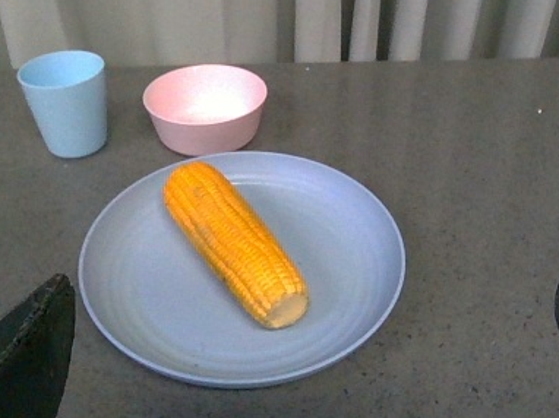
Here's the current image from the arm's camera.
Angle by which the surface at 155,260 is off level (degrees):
5°
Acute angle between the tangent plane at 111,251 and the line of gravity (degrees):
52°
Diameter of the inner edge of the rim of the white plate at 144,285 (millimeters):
213 millimeters
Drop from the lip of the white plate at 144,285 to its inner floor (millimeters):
23 millimeters
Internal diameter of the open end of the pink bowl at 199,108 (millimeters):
112 millimeters
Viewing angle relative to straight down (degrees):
51°
